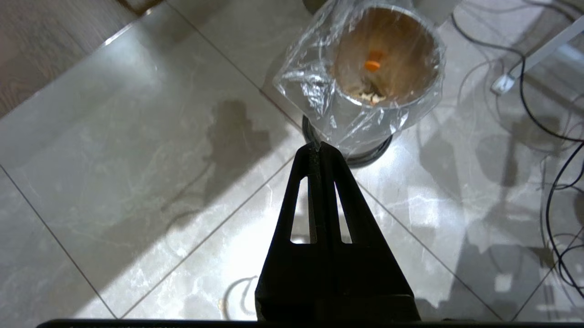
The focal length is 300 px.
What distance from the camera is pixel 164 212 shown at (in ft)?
2.314

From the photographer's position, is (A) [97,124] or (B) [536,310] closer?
(B) [536,310]

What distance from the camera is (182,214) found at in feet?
2.316

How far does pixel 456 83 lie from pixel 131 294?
959 millimetres

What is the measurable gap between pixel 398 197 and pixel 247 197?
36.6 cm

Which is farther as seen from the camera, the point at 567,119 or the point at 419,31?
the point at 567,119

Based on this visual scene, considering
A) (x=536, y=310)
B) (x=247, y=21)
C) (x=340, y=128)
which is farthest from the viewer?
(x=247, y=21)

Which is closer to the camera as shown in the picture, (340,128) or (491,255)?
(340,128)

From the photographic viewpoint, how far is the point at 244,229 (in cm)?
70.0

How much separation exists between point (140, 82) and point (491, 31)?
99.1 centimetres

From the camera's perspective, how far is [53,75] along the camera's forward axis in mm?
804

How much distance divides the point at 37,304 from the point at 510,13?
1.429m

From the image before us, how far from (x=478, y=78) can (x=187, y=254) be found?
34.60 inches

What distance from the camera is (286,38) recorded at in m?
0.836

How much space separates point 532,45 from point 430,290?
74.5 centimetres

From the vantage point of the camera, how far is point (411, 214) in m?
0.711

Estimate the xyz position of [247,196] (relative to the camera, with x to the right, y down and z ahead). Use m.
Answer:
(-0.109, 0.063, 0.721)

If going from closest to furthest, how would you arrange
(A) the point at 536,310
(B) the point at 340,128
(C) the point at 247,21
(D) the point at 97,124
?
(B) the point at 340,128
(A) the point at 536,310
(D) the point at 97,124
(C) the point at 247,21

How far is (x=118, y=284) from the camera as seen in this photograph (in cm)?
66.4

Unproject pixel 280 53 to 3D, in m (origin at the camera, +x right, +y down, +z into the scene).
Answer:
(-0.031, -0.322, 0.820)

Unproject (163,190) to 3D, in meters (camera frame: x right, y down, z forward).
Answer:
(-0.312, 0.049, 0.719)

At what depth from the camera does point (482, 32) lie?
0.844 m

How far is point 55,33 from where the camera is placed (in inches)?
33.12
